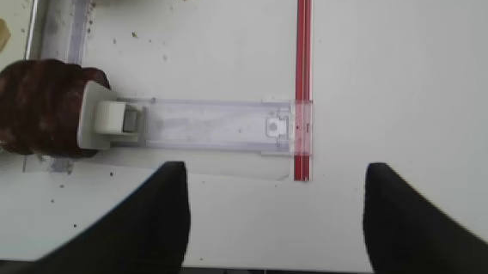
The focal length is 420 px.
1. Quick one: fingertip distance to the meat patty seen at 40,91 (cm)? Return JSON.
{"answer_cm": 17.7}
